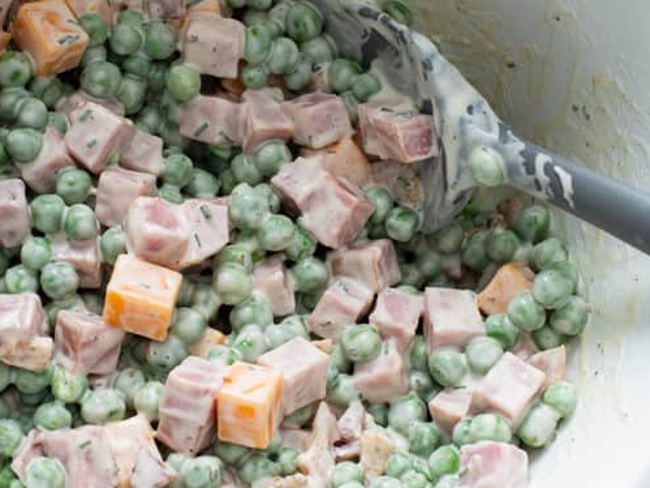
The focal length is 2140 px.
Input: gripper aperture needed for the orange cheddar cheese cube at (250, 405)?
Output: ~1.5 centimetres.
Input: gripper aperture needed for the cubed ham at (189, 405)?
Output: ~1.2 centimetres.
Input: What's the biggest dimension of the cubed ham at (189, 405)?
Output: ~2.2 centimetres.
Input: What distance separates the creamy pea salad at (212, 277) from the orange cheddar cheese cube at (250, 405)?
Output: ~4.7 centimetres.
